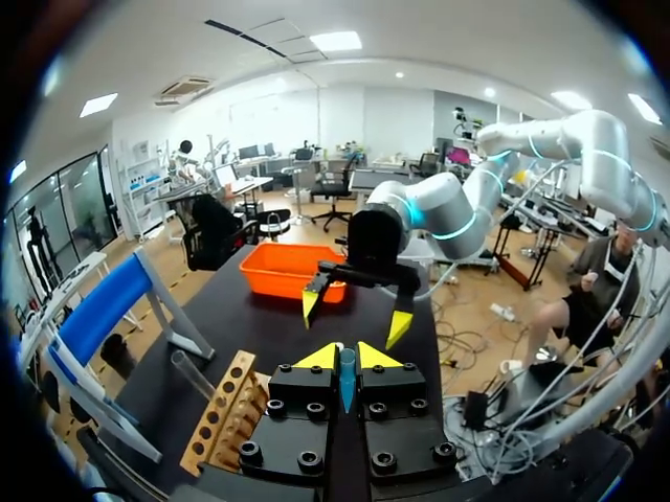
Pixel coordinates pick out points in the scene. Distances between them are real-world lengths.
(1) Report the point-to-point distance between the spot at (393, 112) and the spot at (498, 391). Tell me briefly.
Solution: My estimate is 512 centimeters.
(2) Check whether the spot at (465, 156) lies at a greater depth than the spot at (498, 391). Answer yes or no.
Solution: Yes
(3) Along the viewing direction, how far away is the spot at (427, 119)? Tell me briefly.
Solution: 398 centimeters or so.
(4) At what distance from the camera does the spot at (393, 112) appear? Tell me briefly.
Solution: Looks like 402 centimeters.
(5) Which one is deeper in the image, the spot at (407, 380) or the spot at (385, 81)? Tell me briefly.
Solution: The spot at (385, 81) sits farther back.
